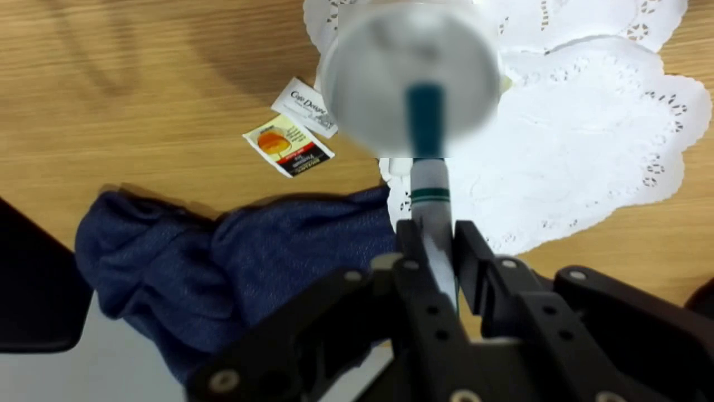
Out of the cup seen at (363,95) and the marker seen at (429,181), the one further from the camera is the cup.
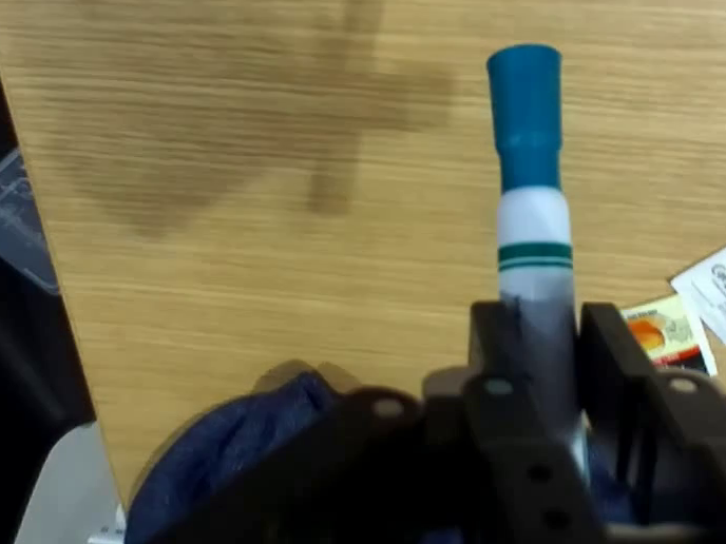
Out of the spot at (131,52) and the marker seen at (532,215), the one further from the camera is the spot at (131,52).
